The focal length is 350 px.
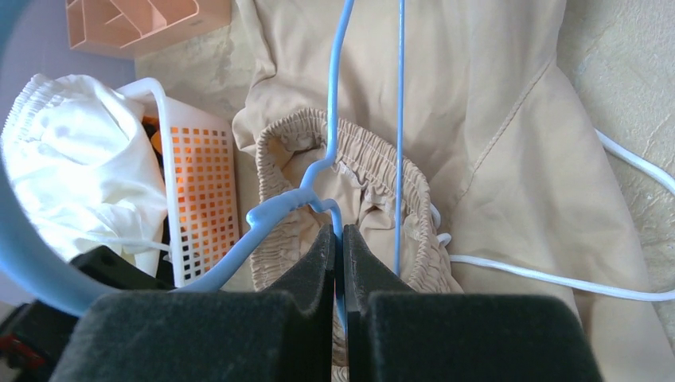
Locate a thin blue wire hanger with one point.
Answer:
[311,175]

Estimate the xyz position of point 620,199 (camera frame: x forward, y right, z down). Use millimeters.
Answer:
(201, 163, 2)

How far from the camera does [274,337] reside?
32mm

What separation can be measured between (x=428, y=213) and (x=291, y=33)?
214 mm

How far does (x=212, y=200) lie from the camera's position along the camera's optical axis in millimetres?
398

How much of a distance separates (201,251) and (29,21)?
20.01 inches

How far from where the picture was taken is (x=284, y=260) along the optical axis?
32.0 cm

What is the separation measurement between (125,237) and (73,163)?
0.282 feet

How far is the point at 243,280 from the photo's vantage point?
0.459 meters

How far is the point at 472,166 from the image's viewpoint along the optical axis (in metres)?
0.242

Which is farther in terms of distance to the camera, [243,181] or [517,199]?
[243,181]

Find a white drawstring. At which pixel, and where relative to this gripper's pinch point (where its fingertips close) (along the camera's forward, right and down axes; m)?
[557,278], offset (0.047, 0.125, 0.032)

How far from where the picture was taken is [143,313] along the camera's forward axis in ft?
0.107

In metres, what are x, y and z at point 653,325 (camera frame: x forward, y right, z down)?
(0.191, 0.173, 0.072)

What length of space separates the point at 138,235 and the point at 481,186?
13.20 inches

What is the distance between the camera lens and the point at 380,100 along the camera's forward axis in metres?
0.286

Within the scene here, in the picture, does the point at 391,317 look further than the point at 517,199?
No

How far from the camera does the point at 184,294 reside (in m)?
0.034

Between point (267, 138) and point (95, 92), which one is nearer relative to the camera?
point (267, 138)
